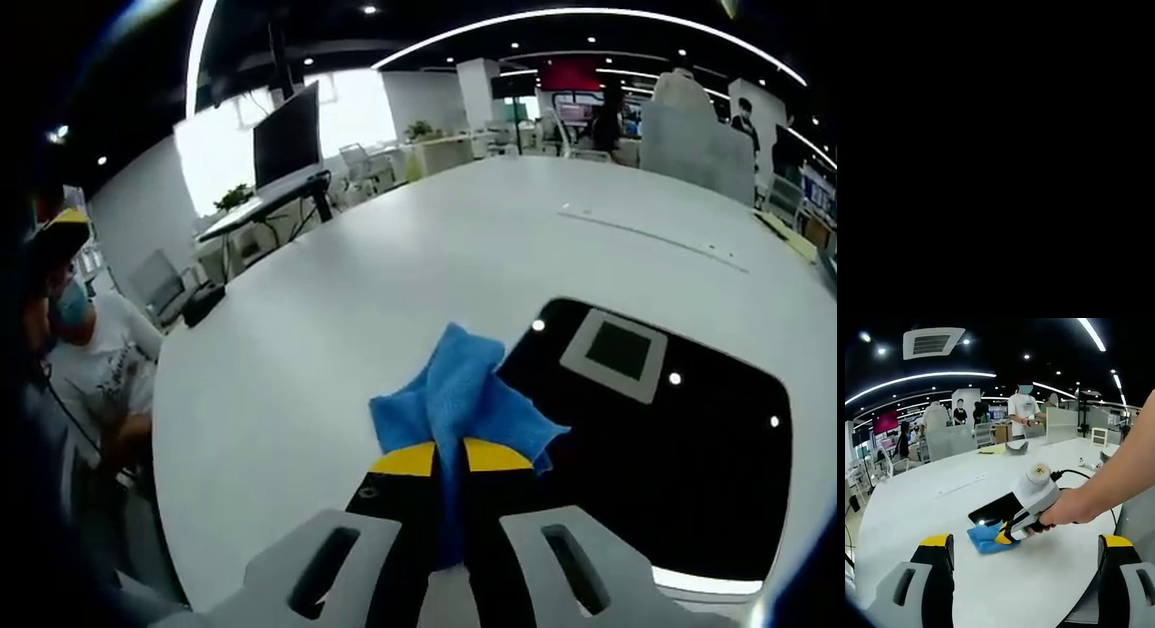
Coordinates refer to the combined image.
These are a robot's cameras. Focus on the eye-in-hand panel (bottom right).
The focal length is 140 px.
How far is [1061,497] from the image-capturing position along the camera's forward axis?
21.3 cm

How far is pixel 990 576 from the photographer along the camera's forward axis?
0.741ft

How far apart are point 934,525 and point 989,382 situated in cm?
601.9

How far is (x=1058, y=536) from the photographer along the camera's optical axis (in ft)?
0.978

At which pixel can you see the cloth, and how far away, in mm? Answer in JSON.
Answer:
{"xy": [984, 537], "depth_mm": 299}

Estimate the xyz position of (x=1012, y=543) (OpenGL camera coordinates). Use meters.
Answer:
(0.025, -0.169, -0.297)

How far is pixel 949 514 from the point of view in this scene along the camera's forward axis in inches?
17.04

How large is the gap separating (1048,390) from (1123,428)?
3.561 metres

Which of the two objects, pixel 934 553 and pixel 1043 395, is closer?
pixel 934 553

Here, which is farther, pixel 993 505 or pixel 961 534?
pixel 993 505

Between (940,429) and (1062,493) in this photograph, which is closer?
(1062,493)

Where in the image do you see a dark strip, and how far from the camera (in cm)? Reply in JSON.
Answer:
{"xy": [994, 509], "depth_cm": 43.0}

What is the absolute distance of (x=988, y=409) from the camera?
13.136ft

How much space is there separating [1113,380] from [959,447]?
17.245ft

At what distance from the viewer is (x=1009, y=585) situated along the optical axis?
0.202m

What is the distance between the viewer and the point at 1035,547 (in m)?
0.282

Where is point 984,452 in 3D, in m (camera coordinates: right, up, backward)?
(-0.129, 0.174, -1.133)

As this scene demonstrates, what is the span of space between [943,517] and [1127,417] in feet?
20.215

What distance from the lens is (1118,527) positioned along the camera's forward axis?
0.865 ft
